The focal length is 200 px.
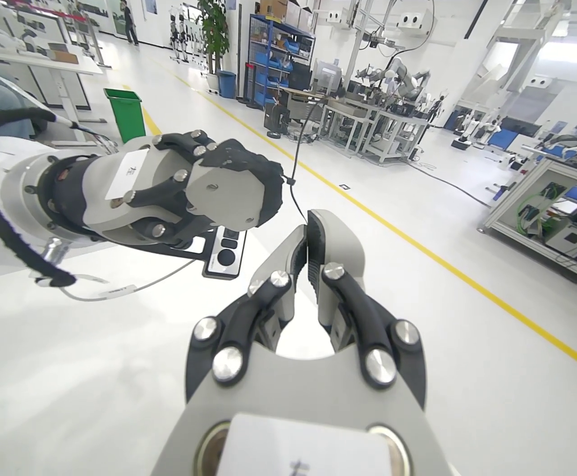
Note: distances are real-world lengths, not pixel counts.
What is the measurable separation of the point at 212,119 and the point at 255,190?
4125mm

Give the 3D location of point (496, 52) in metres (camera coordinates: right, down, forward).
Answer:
(3.984, -3.556, 4.163)

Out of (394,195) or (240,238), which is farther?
(394,195)

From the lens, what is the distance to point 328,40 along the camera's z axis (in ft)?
15.022

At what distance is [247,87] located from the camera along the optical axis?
468.2 centimetres

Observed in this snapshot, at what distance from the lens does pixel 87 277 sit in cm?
37.3

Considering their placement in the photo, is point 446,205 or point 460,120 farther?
point 460,120

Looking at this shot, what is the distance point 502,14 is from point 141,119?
6.199m

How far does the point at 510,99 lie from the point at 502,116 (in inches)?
12.70

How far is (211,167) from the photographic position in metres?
0.100

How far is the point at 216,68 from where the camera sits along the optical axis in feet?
15.524

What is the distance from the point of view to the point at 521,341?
4.407 ft

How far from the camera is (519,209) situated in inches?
87.72

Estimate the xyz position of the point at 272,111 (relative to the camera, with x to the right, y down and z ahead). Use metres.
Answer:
(-0.614, -2.028, 3.634)

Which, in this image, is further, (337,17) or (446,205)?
(337,17)

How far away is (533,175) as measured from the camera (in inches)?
81.54

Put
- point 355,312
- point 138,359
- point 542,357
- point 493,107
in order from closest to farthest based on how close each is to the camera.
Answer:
point 355,312 < point 138,359 < point 542,357 < point 493,107

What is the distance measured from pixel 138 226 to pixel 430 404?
1.389 metres

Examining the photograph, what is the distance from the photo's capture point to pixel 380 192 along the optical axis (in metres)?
2.762

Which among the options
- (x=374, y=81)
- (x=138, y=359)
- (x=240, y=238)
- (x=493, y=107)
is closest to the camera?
(x=240, y=238)

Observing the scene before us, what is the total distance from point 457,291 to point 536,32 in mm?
5564

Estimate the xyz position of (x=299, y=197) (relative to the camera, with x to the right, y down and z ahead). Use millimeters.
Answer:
(-72, -273, 2168)

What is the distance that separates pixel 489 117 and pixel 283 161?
16.626ft
